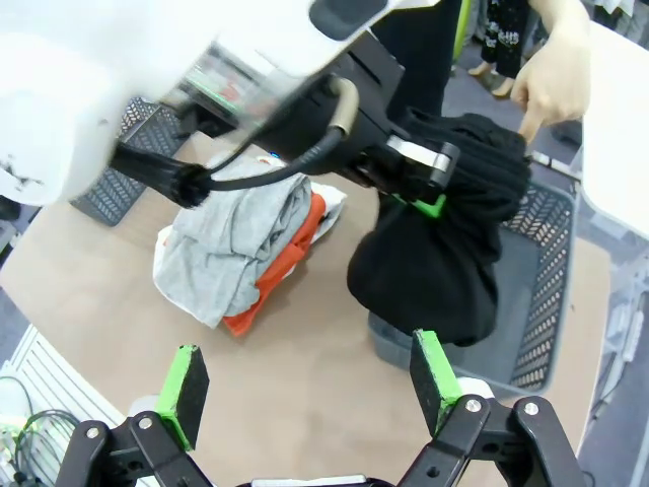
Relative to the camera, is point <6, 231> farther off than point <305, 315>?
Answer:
Yes
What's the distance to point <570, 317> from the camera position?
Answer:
49.1 cm
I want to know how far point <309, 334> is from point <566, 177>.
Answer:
187.9 cm
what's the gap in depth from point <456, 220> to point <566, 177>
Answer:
141.9 cm
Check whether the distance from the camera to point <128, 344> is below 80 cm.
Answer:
Yes
